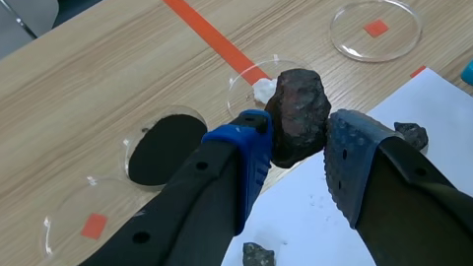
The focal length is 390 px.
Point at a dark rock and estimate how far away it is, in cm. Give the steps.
Location: (299, 106)
Edges: (292, 69), (304, 158)
Size in pixels = sqrt((304 - 292)**2 + (158 - 69)**2) = 90 px
True size ~ 3.5 cm
Distance = focal length * true size / size in pixels = 390 * 3.5 / 90 = 15.2 cm
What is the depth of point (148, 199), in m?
0.341
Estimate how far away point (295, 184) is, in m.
0.322
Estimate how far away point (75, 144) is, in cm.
39.3
